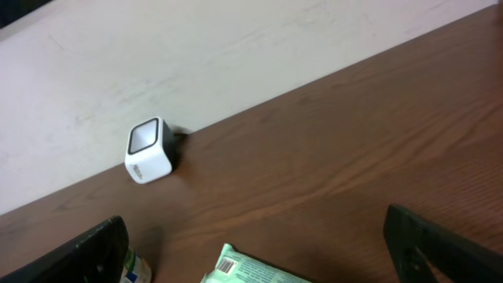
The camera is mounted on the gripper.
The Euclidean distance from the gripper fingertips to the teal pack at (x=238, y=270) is 180 millimeters.
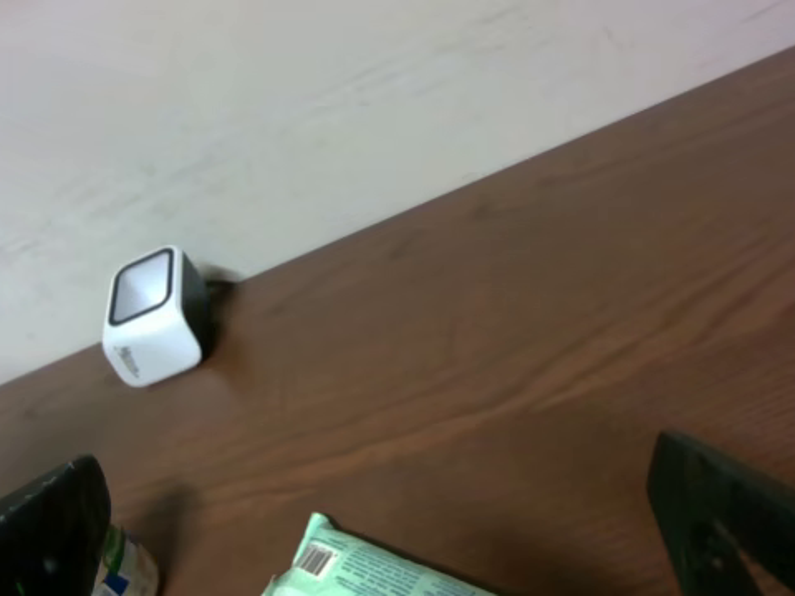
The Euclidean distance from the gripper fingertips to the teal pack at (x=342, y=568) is 180 millimeters.
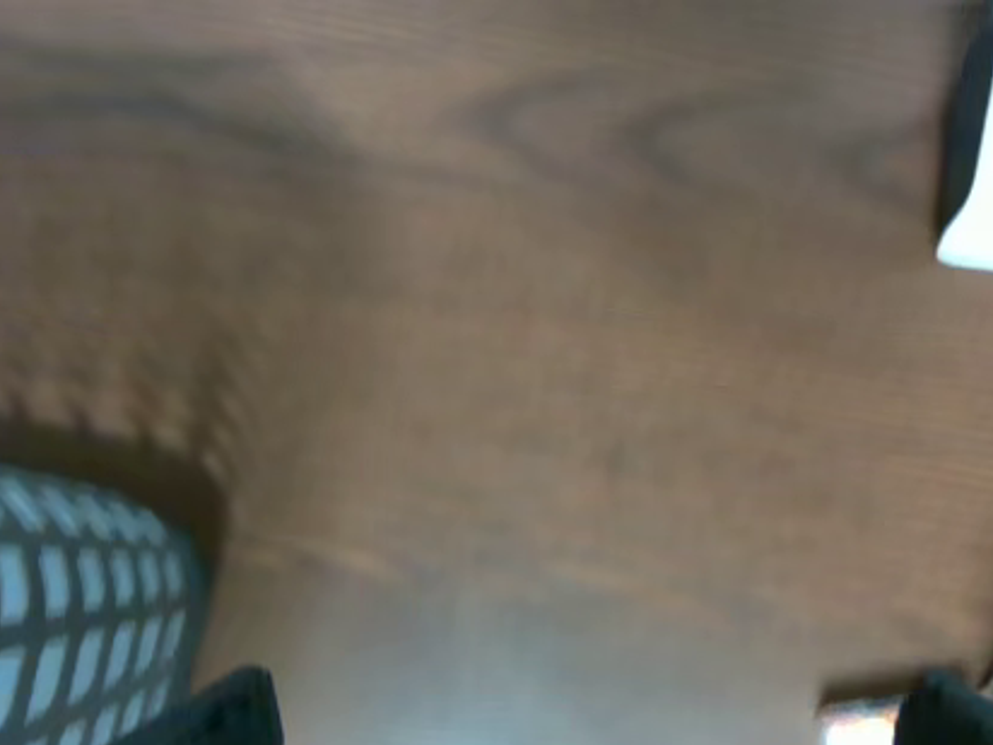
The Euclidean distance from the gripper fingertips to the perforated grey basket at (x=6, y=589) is 223 millimeters.
